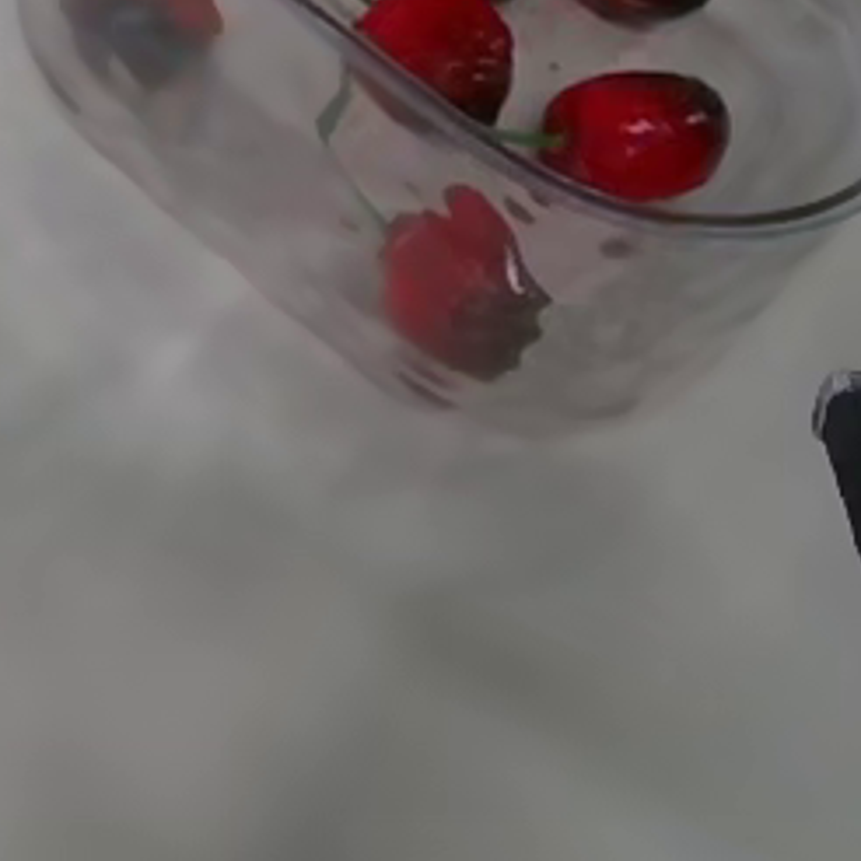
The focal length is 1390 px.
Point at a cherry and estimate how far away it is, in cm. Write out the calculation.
Location: (638, 138)
Edge pixels: (545, 130), (727, 142)
Size in the image = √((727 - 545)² + (142 - 130)²) = 182 px
Physical size ≈ 3.3 cm
Depth = focal length · physical size / size in the image = 1390 · 3.3 / 182 = 25.2 cm
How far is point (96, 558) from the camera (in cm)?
21.6
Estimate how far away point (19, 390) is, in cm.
23.0
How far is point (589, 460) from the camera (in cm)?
23.4
